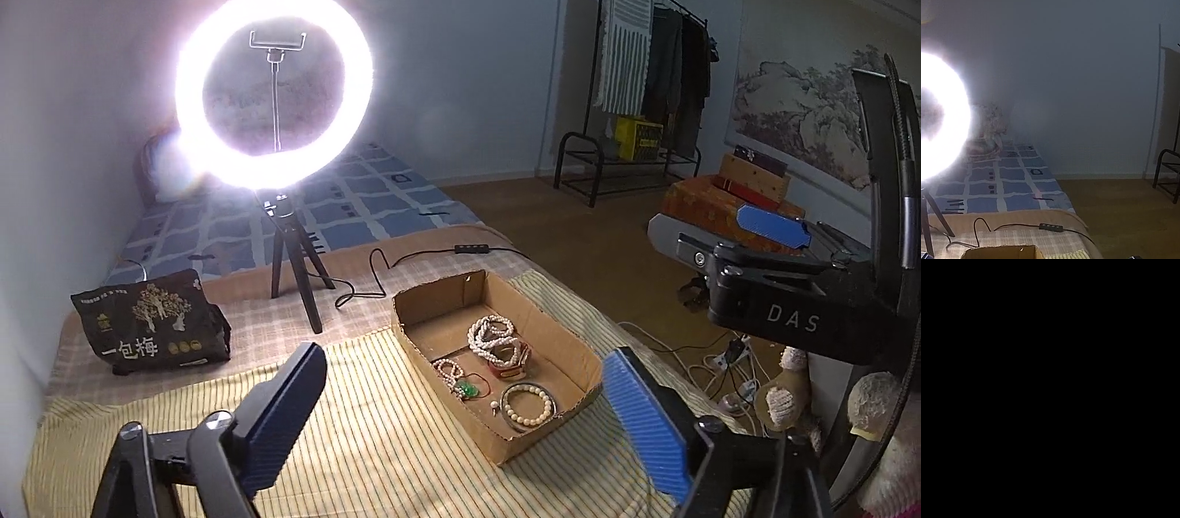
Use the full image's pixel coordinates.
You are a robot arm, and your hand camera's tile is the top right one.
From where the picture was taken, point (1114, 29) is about six feet away.
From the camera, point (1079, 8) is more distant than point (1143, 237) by two feet.
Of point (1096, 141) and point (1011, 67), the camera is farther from point (1096, 141).
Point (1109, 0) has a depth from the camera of six feet.
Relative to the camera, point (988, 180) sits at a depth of three feet.
